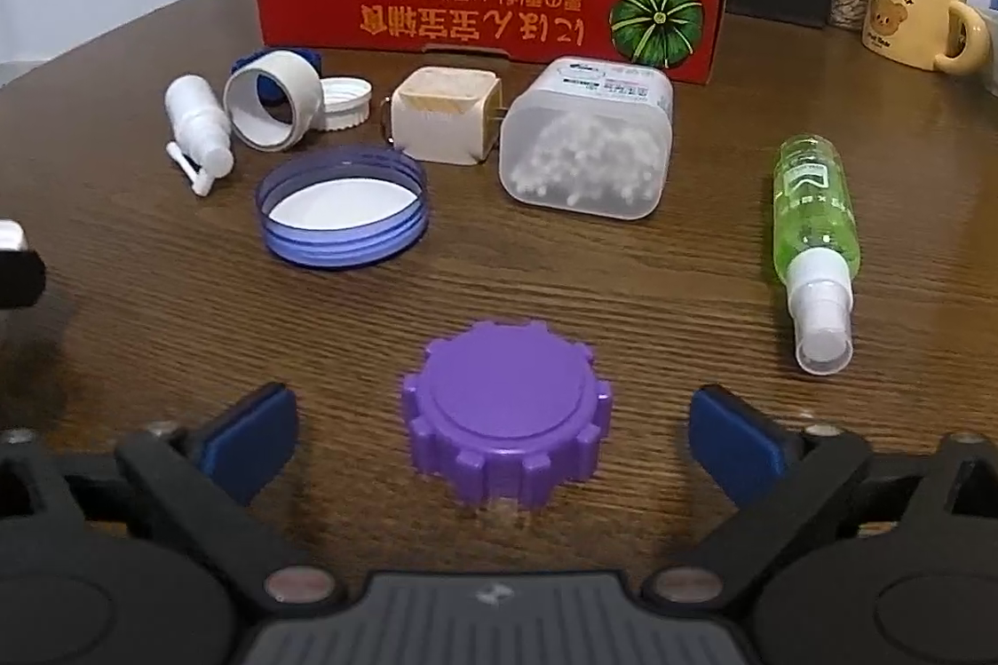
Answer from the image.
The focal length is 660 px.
- Stitching this image onto the right end of a panorama, would the yellow bear mug sit nearer the stitch line than the far edge?
A) no
B) yes
- A)
- At a constant speed, which of the yellow bear mug or the purple knobbed lid would the camera reach sooner if heading straight for it?
A) the purple knobbed lid
B) the yellow bear mug
- A)
- A person stands opposite the camera, facing it. Is 'reach right from the purple knobbed lid' the right advice for getting the yellow bear mug?
A) yes
B) no
- B)
- If you moved straight from the lens to each object at the same pace, which trip, to the purple knobbed lid or the yellow bear mug, would be slower?
A) the purple knobbed lid
B) the yellow bear mug
- B)
